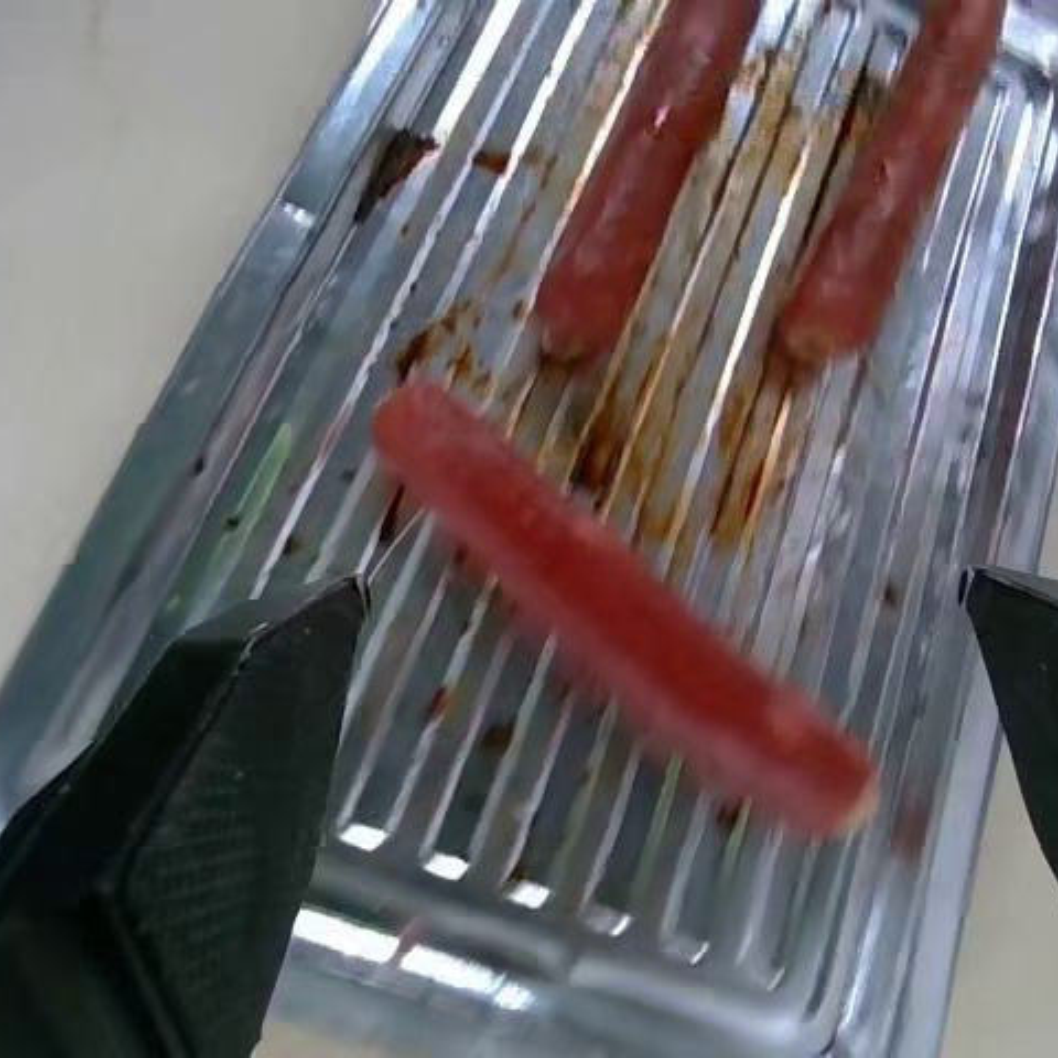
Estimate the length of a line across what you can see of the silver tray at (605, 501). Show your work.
Physical size ≈ 13.9 cm
Edges: (154, 410), (958, 573)
Apparent size = √((958 - 154)² + (573 - 410)²) = 820 px
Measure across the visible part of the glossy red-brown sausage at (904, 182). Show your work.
Physical size ≈ 1.7 cm
Edges: (856, 160), (934, 197)
Apparent size = √((934 - 856)² + (197 - 160)²) = 86 px
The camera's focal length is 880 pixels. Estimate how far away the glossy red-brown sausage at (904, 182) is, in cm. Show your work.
Depth = focal length · physical size / apparent size = 880 · 1.7 / 86 = 17.4 cm
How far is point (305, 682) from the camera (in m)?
0.081
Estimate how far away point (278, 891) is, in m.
0.073
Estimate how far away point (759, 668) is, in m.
0.145
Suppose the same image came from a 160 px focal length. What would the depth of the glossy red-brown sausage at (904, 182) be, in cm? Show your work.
Depth = focal length · physical size / apparent size = 160 · 1.7 / 86 = 3.2 cm
